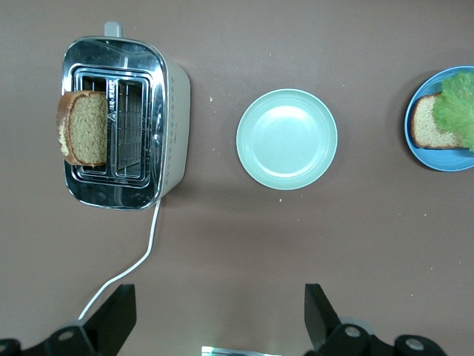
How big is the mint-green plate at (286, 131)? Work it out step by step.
Real size ≈ 19.8 cm
Edges: (236, 139), (337, 139)
Size in pixels = 337 - 236 = 101 px
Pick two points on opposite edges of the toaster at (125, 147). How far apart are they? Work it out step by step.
Real size ≈ 24.4 cm
Edges: (125, 38), (125, 209)
Size in pixels = 209 - 38 = 171 px
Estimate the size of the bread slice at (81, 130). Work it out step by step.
Real size ≈ 10.1 cm
Edges: (81, 90), (81, 165)
Size in pixels = 165 - 90 = 75 px
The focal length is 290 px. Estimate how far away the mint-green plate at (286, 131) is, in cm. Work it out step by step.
Distance = focal length · real size / size in pixels = 290 · 19.8 / 101 = 56.9 cm
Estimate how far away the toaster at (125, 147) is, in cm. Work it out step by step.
Distance = focal length · real size / size in pixels = 290 · 24.4 / 171 = 41.4 cm
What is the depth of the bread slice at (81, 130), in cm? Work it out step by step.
Distance = focal length · real size / size in pixels = 290 · 10.1 / 75 = 39.1 cm
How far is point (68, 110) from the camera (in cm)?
36.6
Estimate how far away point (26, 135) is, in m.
0.61
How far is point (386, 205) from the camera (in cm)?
61.0
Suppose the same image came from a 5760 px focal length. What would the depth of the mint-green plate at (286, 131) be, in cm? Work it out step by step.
Distance = focal length · real size / size in pixels = 5760 · 19.8 / 101 = 1129.2 cm
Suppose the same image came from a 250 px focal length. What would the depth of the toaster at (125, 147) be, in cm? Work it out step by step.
Distance = focal length · real size / size in pixels = 250 · 24.4 / 171 = 35.7 cm
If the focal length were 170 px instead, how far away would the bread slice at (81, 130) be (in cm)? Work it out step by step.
Distance = focal length · real size / size in pixels = 170 · 10.1 / 75 = 22.9 cm
